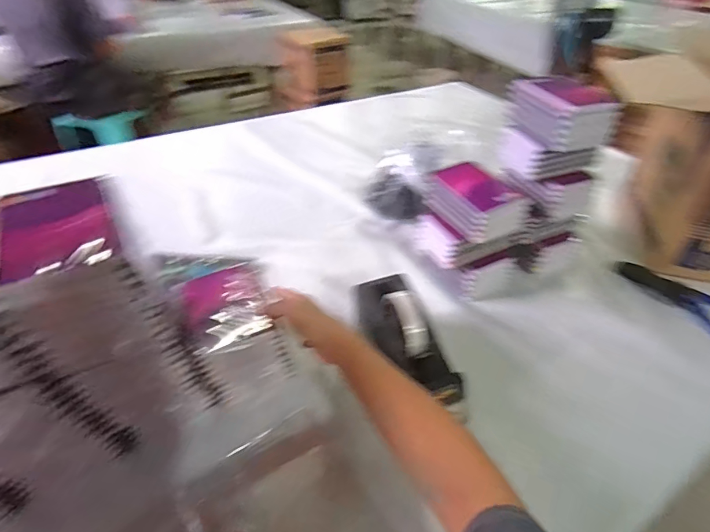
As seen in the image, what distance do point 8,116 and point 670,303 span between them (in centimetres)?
222.1

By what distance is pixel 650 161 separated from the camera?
0.758 meters

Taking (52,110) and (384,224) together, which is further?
(52,110)

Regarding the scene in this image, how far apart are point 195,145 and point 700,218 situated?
114.0 cm

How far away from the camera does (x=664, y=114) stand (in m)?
0.729

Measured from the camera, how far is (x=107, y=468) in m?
0.466

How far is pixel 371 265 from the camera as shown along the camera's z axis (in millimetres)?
701

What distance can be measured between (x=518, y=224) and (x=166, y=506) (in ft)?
1.832

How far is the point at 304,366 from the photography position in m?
0.557

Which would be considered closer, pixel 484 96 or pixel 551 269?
pixel 551 269

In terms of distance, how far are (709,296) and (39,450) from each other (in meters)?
0.889

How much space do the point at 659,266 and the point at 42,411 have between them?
84.7 centimetres

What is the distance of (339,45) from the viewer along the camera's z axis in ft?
6.567

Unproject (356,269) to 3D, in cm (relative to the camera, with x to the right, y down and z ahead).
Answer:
(0.5, 0.6, 68.8)

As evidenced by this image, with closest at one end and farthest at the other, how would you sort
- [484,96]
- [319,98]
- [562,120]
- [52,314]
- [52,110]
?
[52,314] → [562,120] → [484,96] → [52,110] → [319,98]

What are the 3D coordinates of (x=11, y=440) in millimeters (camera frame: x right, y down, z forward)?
(-300, 155, 398)

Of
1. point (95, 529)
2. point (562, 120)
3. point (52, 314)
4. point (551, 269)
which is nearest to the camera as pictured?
point (52, 314)

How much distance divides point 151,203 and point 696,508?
1.851 metres

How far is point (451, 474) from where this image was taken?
12.77 inches

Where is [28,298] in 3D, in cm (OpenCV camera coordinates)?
(-22.7, 2.3, 31.4)

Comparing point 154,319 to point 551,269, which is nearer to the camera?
point 154,319

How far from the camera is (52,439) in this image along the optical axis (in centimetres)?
42.0

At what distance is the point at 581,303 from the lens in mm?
648
